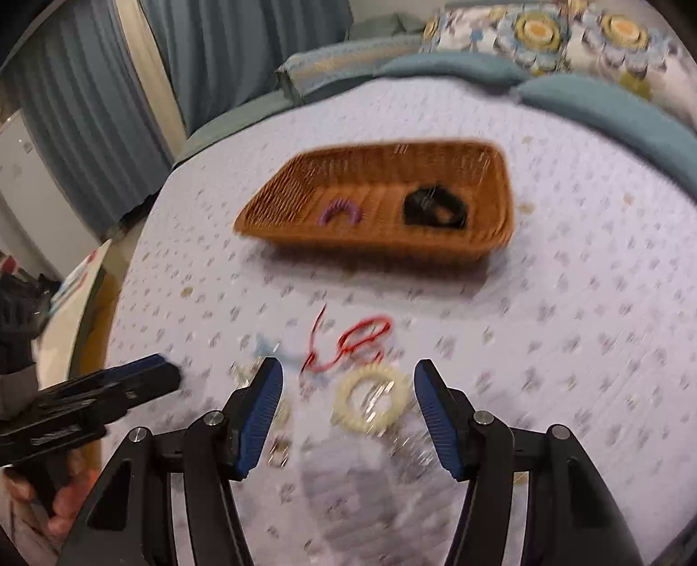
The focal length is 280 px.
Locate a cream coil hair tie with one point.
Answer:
[373, 401]

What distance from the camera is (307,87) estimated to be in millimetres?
939

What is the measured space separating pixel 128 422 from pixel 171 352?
102 mm

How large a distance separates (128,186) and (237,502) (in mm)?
2528

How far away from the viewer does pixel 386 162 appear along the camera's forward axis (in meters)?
0.34

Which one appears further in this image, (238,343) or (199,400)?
(238,343)

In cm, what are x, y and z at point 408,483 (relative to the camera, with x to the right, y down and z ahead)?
(3.7, 12.5, 13.7)

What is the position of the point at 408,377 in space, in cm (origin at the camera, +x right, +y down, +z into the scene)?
(4.3, 6.9, 19.0)

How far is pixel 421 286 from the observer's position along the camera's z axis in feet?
0.81

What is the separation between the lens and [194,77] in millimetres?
1408

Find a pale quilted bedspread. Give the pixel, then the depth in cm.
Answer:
(576, 308), 17.7 cm

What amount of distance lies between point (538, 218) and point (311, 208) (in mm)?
289

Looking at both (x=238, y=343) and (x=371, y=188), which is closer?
(x=238, y=343)

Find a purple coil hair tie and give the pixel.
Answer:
[339,207]

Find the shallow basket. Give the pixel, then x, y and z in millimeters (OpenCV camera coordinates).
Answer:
(382,250), at (28, -27, 229)

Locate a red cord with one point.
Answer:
(355, 342)

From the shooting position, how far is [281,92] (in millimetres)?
1547

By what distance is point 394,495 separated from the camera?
13.3 cm

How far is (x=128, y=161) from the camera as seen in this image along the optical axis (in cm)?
155.1

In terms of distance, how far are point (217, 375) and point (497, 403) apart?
23.3 cm

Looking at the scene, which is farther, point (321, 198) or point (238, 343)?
point (321, 198)

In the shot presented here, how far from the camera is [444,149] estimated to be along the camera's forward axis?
0.30 meters

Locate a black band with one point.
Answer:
(435, 209)
